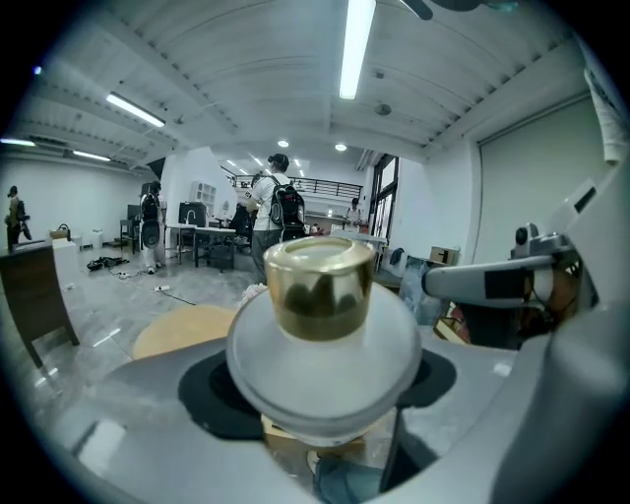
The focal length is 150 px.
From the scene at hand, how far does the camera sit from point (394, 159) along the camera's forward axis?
12.976 ft

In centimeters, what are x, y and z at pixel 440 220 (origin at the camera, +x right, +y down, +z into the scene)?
(182.0, -53.8, 182.8)

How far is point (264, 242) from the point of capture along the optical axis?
136.8 cm

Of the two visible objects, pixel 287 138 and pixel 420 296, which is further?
pixel 287 138

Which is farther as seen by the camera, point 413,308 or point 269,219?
point 413,308

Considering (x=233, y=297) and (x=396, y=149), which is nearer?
(x=233, y=297)

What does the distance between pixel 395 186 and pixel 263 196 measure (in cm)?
407.2

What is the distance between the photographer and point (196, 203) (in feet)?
9.014

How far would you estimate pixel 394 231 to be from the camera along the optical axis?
334.6cm

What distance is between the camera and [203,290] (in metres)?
1.639

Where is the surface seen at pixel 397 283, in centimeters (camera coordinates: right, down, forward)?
(136.0, 49.1, 238.5)

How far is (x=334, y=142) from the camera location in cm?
223.5

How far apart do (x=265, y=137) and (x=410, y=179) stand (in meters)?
3.032

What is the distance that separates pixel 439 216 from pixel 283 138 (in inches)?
116.68

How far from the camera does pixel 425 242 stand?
7.100 ft

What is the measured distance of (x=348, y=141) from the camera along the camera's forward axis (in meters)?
2.145

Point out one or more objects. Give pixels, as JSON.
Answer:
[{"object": "gold cap", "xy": [323, 330]}]

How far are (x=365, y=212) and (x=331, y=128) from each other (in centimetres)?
455.6
